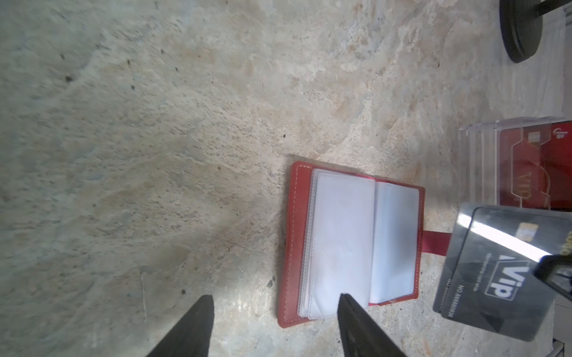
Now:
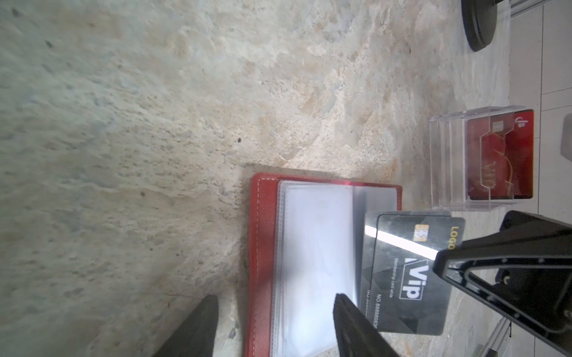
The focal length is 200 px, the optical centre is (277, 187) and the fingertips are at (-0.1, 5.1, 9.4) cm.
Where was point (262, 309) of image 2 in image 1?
[294, 268]
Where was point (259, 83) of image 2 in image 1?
[302, 94]
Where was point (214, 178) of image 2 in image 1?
[265, 162]
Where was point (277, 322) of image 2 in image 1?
[305, 280]
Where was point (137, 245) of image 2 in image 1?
[213, 202]
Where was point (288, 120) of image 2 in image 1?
[322, 123]
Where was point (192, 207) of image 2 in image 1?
[249, 182]
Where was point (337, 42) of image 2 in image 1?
[367, 60]
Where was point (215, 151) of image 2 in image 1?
[266, 142]
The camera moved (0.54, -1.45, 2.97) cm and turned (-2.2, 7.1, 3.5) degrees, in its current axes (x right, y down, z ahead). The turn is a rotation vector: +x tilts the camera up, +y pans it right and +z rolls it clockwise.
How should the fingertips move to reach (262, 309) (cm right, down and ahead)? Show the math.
Match in image 1: (294, 268)
Lens distortion: small
Corrected for the turn = (294, 268) rotated by (2.2, -7.1, -3.5) degrees = (274, 258)
Disparity in y = 258 - 309 = -51 px
Pixels from centre = 258 - 187 = 71 px
Depth = (focal length · move down - pixels from centre · move ahead) / disparity = (200 · (-1.45) - 71 · 2.97) / (-51) = (-290 - 210.87) / (-51) = -500.87 / (-51) = 9.8 cm
Right of the camera ≈ -0.7 cm
Down from the camera ≈ 5.6 cm
From the fingertips = (right, down, depth) - fingertips = (-0.7, 5.6, 9.8) - (-0.1, 5.1, 9.4) = (-0.6, 0.5, 0.4) cm
Would closing now pinch that exact spot? yes
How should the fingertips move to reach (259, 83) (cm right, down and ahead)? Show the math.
Match in image 1: (302, 94)
Lens distortion: small, but non-square pixels can throw off triangulation
Depth ≈ 10.6 cm
Right of the camera ≈ -0.9 cm
Down from the camera ≈ -5.2 cm
From the fingertips = (right, down, depth) - fingertips = (-0.9, -5.2, 10.6) - (-0.1, 5.1, 9.4) = (-0.8, -10.3, 1.2) cm
Would closing now pinch that exact spot? no
